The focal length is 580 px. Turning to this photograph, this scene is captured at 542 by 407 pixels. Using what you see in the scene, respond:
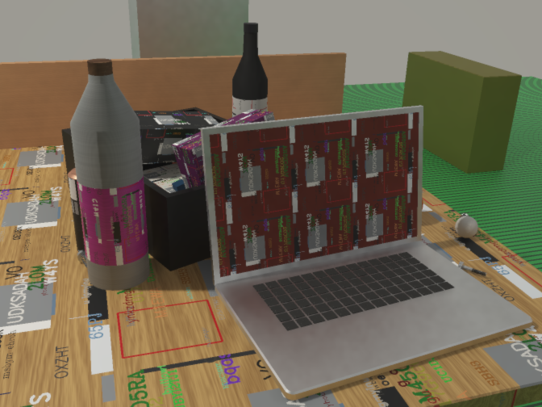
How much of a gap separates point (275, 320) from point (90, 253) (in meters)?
0.275

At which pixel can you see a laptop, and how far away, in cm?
[336, 249], 88.3 cm

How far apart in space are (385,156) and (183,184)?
13.43 inches

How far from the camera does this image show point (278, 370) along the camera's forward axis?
0.649m

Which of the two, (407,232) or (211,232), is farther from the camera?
(407,232)

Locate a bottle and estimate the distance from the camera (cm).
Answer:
[110, 182], 74.5 cm

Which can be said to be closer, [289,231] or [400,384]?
[400,384]

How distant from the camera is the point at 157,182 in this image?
1.019 m

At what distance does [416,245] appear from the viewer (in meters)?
0.934

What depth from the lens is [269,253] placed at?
83.5 centimetres

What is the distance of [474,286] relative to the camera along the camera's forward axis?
824 mm

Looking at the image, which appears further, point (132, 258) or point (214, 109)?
point (214, 109)

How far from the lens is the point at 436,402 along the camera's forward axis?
627mm

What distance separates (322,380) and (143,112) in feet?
2.019

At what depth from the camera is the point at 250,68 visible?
47.21 inches

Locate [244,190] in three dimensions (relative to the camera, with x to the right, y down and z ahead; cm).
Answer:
(-3.6, -1.8, 79.8)

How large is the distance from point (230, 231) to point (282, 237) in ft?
0.273

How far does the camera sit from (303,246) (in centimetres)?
85.7

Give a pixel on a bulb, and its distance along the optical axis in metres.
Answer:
[466, 226], 0.967 metres

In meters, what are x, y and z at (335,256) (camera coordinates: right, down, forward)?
(0.100, 0.081, 0.885)
